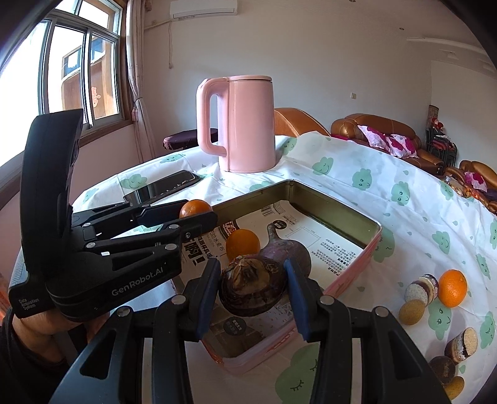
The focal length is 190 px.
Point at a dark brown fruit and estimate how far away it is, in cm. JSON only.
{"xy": [254, 282], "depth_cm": 9.8}
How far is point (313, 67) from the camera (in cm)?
188.0
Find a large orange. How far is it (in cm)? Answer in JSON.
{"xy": [242, 241], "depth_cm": 18.5}
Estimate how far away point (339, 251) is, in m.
0.204
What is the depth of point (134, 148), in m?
1.653
